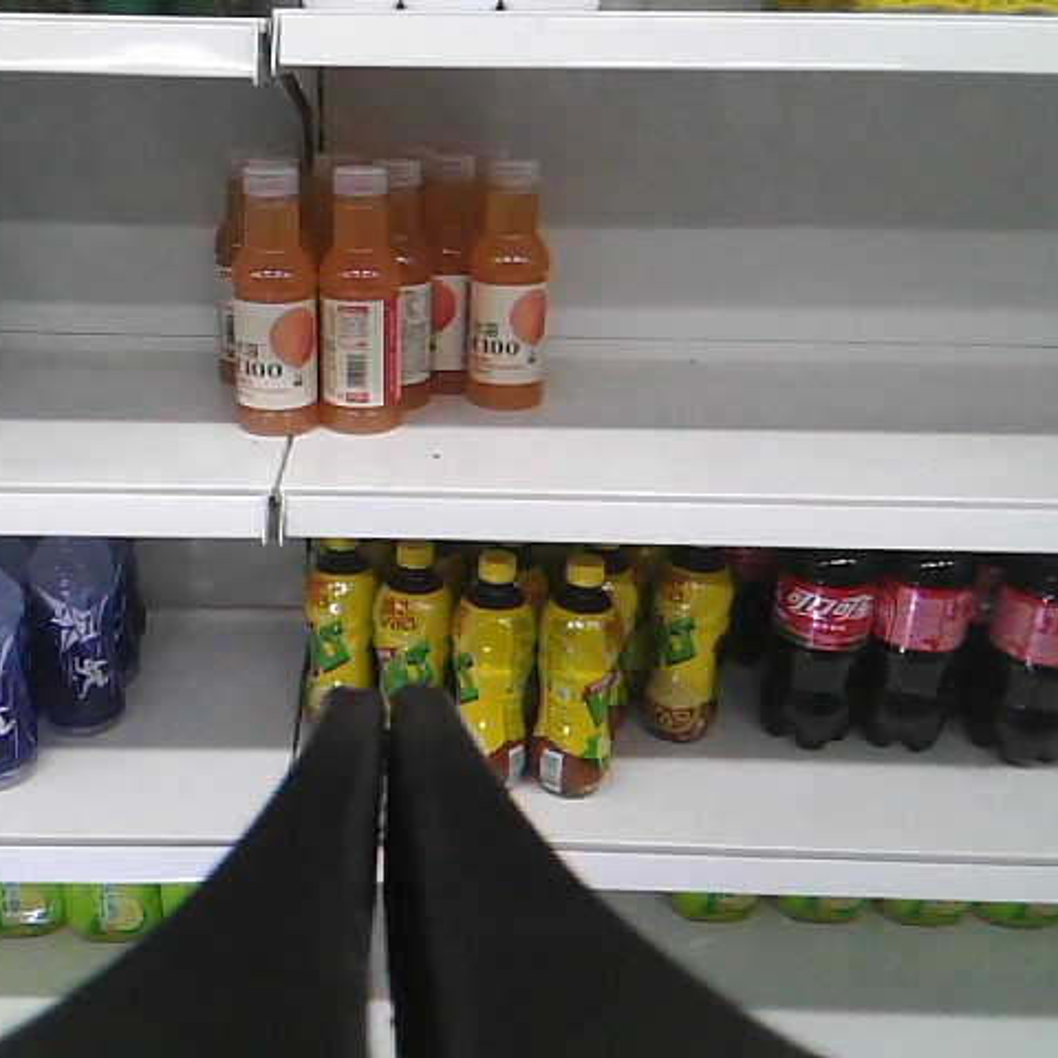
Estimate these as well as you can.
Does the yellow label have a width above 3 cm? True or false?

true

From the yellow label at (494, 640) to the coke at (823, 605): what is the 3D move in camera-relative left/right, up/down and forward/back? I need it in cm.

right 28.0, up 2.2, forward 5.8

